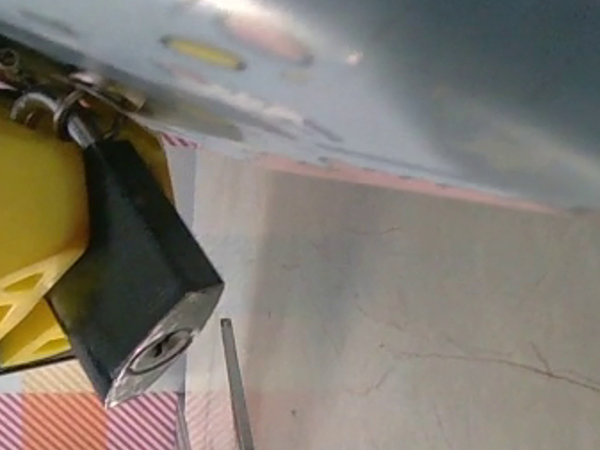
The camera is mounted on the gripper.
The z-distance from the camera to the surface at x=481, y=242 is 5.9 inches.
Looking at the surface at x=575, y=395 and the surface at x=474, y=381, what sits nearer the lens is the surface at x=575, y=395.
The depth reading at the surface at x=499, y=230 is 5.6 inches.
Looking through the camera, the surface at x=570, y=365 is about 4.7 inches away.
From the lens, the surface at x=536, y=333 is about 5.0 inches away.
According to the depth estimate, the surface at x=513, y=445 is 5.2 inches from the camera.
